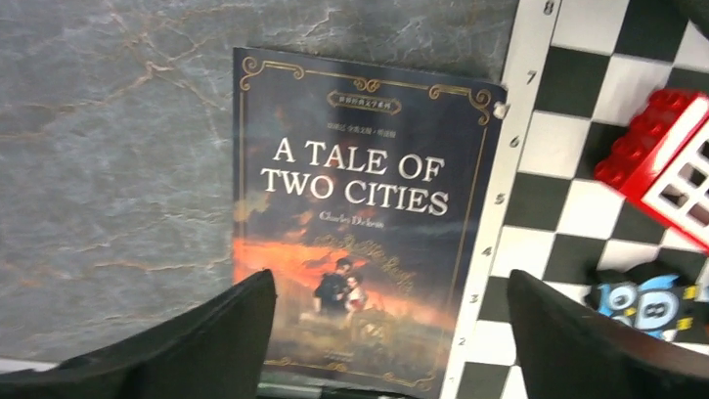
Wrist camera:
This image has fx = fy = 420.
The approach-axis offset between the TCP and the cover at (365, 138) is 10.6 cm.
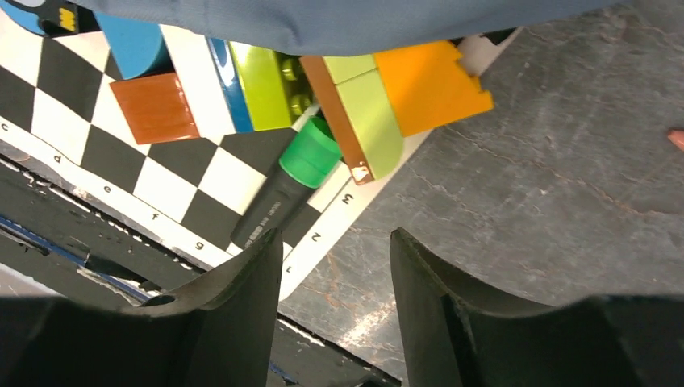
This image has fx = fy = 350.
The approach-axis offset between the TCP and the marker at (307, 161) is 4.8 cm.
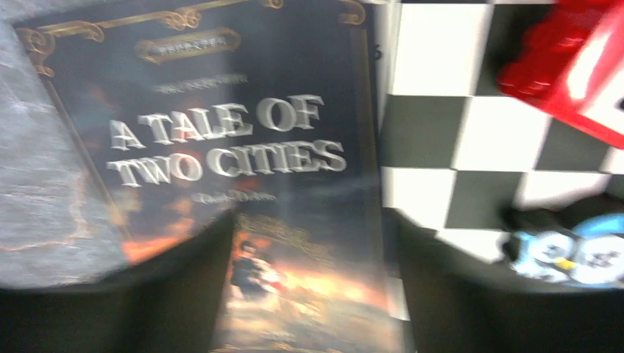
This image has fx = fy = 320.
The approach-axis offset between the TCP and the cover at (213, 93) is 2.4 cm.
